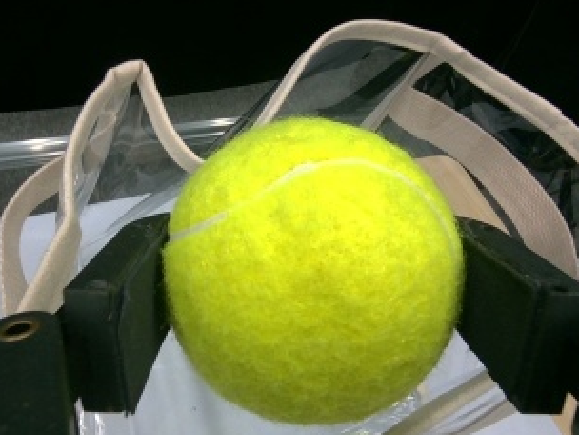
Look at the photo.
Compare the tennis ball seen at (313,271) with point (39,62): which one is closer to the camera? tennis ball seen at (313,271)
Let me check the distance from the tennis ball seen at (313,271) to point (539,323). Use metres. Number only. 0.039
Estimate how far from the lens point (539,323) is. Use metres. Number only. 0.071
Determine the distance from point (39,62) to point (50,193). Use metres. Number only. 1.143
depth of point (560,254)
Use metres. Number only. 0.225
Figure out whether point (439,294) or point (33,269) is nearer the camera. point (439,294)
